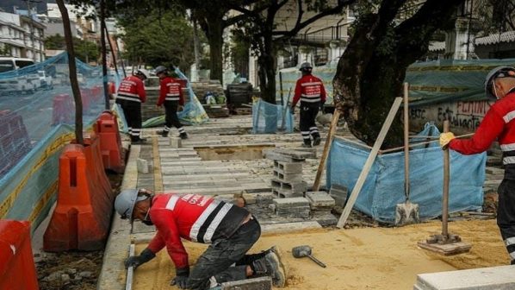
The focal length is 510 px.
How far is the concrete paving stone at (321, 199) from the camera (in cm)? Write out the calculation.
Opposite edges: (308, 200), (334, 199)
Actual span ≈ 33.5 cm
Span in the image = √((334 − 308)² + (200 − 199)²) = 26 px
Distance from the camera = focal length × actual span ÷ span in the image = 510 × 33.5 ÷ 26 = 657.1 cm
